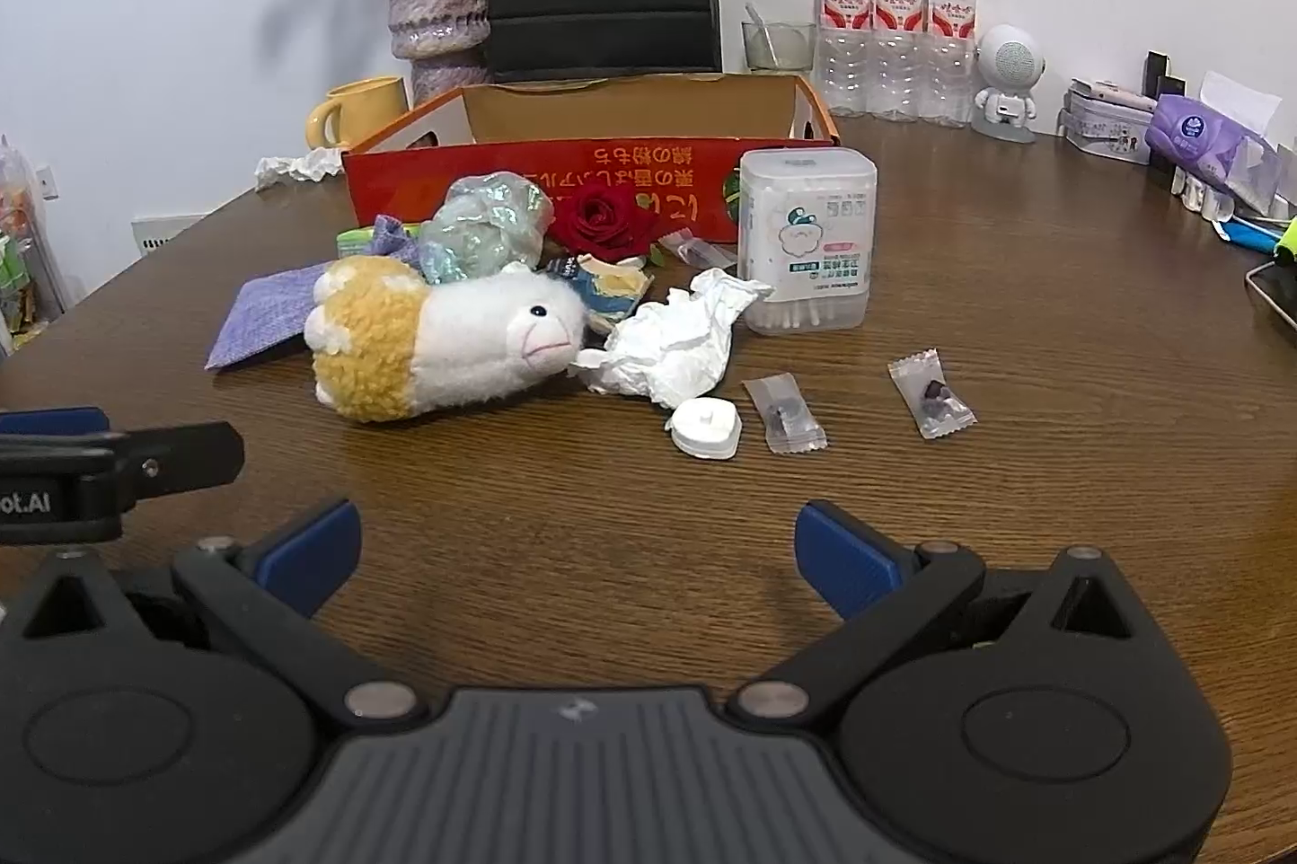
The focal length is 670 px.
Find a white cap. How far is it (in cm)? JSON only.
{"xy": [705, 426], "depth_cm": 25.5}
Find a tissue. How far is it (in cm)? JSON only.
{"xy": [666, 352], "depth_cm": 27.3}
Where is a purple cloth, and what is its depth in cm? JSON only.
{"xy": [271, 308], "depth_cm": 35.6}
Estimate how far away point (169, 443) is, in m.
0.154
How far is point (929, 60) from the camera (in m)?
0.636
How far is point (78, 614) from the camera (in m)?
0.066
